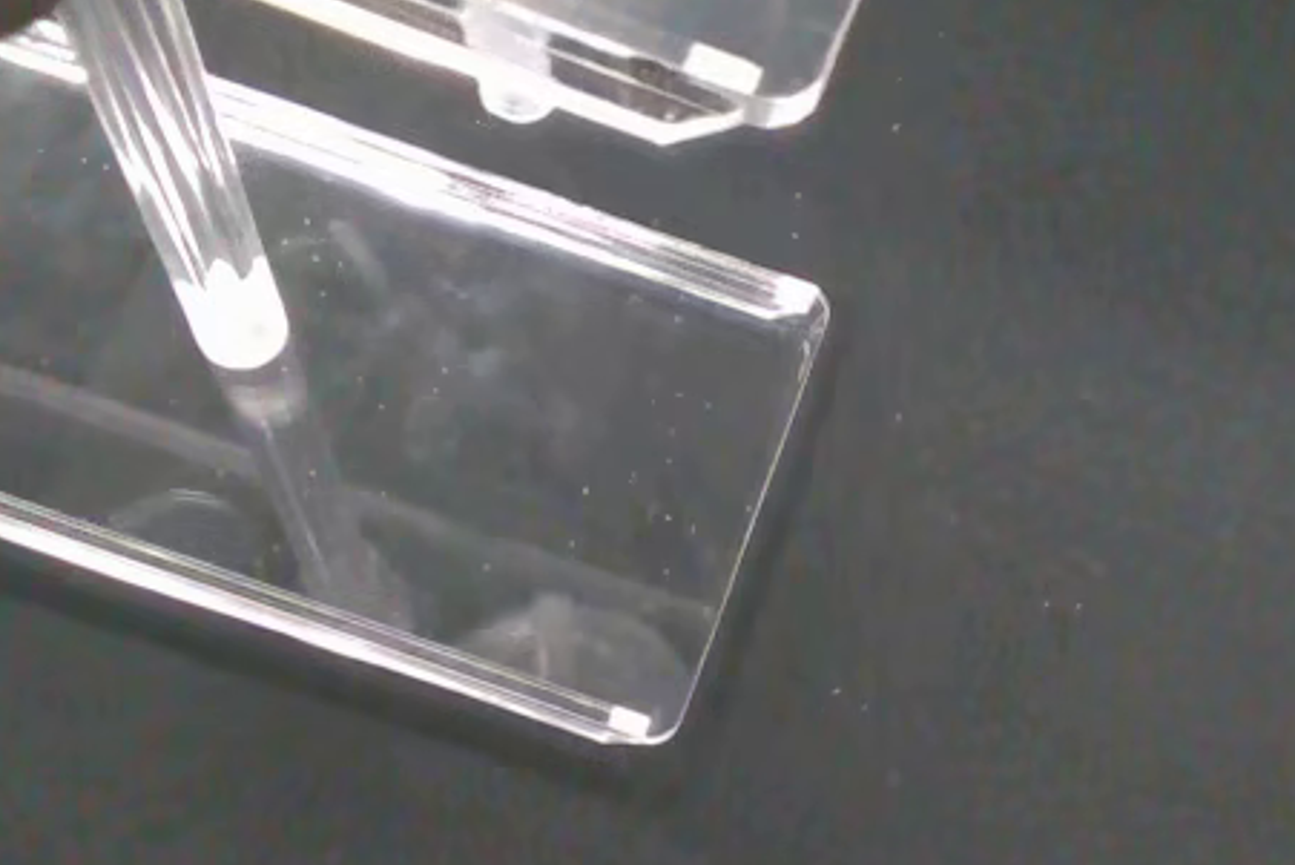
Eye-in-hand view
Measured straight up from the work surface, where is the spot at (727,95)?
It's 17.5 cm up.

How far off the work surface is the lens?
It's 29.9 cm up.

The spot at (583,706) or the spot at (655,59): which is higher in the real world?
It's the spot at (655,59).

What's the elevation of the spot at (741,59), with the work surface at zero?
Its height is 17.6 cm.

